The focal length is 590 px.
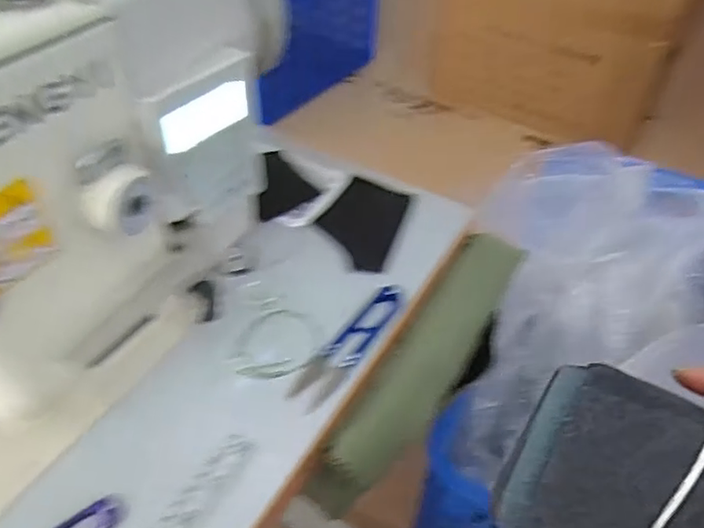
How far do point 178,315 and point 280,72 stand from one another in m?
1.74

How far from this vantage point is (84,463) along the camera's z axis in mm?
360

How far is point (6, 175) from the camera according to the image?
28.7 centimetres

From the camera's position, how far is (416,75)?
2.10m

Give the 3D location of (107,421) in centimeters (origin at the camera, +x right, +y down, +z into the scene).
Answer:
(-15.6, 10.0, 37.9)

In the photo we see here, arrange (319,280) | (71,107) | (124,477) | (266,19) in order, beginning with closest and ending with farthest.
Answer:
(71,107)
(124,477)
(266,19)
(319,280)

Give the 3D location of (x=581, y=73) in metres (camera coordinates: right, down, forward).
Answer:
(0.699, -0.581, 1.811)

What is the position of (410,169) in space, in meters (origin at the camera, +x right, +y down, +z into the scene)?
(0.198, -0.320, 2.011)

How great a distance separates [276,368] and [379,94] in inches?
74.19

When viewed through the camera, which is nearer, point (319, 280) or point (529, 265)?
point (319, 280)

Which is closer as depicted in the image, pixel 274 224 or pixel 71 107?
pixel 71 107

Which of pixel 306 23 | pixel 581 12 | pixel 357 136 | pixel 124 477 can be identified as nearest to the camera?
pixel 124 477

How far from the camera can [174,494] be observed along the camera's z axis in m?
0.35

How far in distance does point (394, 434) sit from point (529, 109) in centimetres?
175.4

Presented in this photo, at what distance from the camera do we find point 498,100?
2.00 m

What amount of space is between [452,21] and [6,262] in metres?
1.92

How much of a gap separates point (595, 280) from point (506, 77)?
1569 mm

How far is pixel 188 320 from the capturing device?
43.4 centimetres

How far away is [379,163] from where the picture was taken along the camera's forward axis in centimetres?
210.7

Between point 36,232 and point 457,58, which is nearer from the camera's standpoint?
point 36,232

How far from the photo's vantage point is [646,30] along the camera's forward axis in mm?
1631

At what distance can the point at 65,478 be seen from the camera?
353 millimetres

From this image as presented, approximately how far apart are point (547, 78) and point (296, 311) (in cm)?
170.2
